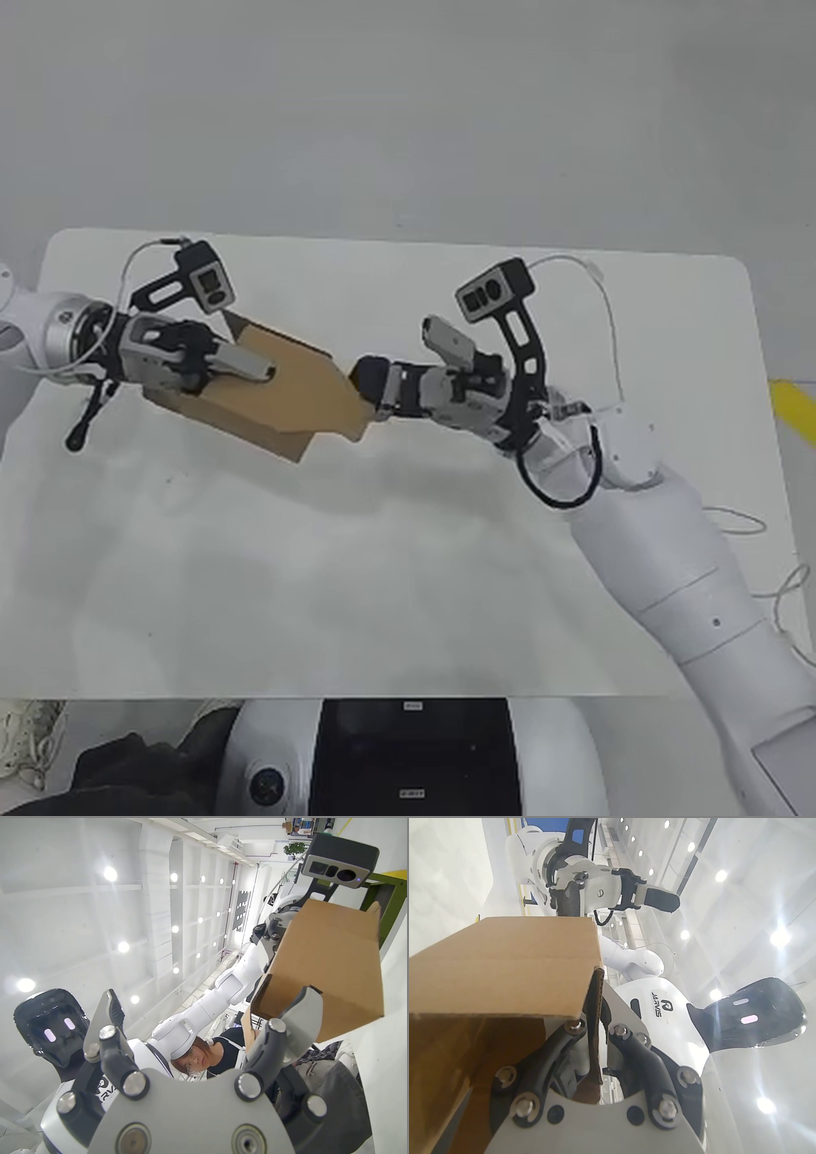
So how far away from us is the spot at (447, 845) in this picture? 0.34 meters.
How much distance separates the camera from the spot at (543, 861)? 0.23 meters.
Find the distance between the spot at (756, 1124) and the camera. 3.50 meters.
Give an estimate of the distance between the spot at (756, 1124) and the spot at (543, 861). 5.13 meters.
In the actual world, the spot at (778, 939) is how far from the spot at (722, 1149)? 4.46 meters.
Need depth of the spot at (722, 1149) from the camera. 3.89 meters.
